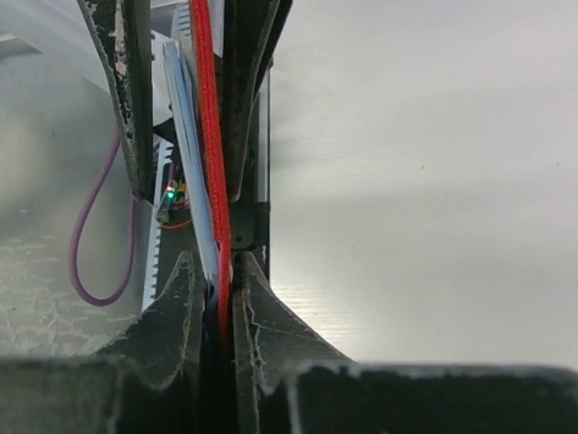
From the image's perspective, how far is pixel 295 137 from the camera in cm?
56.4

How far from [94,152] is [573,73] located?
512 millimetres

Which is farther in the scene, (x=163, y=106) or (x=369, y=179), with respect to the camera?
(x=369, y=179)

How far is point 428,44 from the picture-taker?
0.57 meters

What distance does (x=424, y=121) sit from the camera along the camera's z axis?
541mm

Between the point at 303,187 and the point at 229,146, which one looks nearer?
the point at 229,146

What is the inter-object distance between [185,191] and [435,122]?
26.5cm

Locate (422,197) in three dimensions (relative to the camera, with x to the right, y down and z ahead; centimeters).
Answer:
(12.2, -1.9, 51.1)

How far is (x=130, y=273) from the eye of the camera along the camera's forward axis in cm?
53.9

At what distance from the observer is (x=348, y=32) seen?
23.71 inches

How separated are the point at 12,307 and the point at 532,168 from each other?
544 mm

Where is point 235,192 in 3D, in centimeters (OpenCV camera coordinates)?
(-1.7, -0.7, 15.9)

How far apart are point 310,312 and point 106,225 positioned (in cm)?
24.8

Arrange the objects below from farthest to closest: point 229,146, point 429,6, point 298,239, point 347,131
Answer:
point 429,6 → point 347,131 → point 298,239 → point 229,146

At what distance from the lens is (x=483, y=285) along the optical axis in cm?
47.1

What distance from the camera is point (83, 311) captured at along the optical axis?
535mm

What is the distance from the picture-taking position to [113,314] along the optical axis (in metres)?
0.53

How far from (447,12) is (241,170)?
0.51 metres

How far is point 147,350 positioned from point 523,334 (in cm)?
43.2

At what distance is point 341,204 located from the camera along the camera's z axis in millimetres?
524

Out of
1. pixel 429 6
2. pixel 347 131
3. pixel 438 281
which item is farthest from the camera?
pixel 429 6

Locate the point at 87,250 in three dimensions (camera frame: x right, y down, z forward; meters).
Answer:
(-0.223, 0.037, 0.563)

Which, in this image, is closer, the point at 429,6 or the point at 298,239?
the point at 298,239
